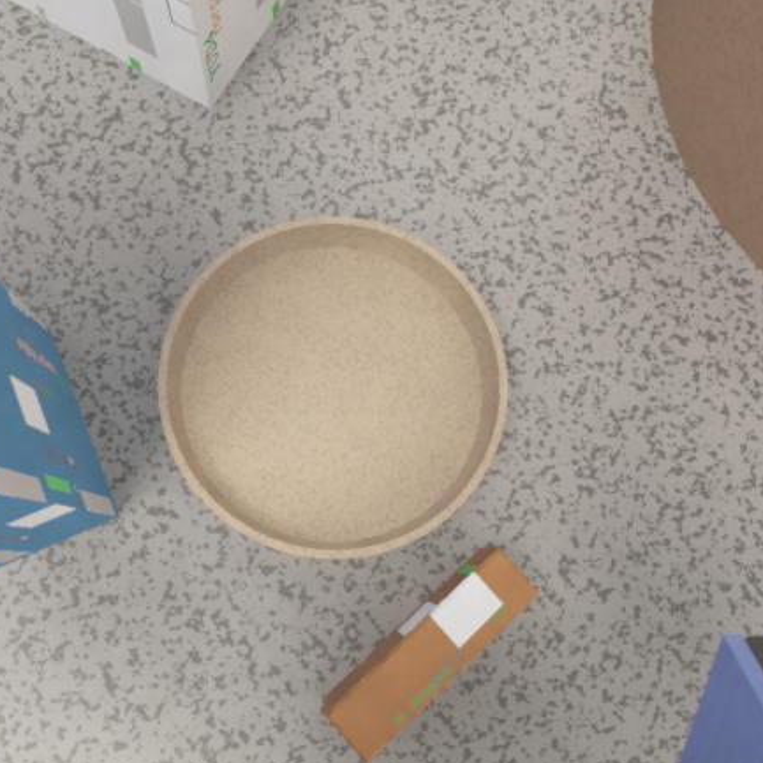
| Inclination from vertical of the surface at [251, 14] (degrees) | 0° |
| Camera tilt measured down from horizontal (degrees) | 76° |
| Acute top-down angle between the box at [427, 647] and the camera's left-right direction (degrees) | 43° |
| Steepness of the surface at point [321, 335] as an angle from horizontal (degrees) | 0° |
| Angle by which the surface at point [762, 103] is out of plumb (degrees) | 2° |
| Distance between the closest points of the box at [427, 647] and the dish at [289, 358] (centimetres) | 1.2 centimeters |
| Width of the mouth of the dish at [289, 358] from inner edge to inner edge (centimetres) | 8.0 centimeters |
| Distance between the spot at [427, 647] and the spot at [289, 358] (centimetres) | 7.6 centimeters |
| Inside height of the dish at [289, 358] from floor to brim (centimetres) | 1.1 centimeters |
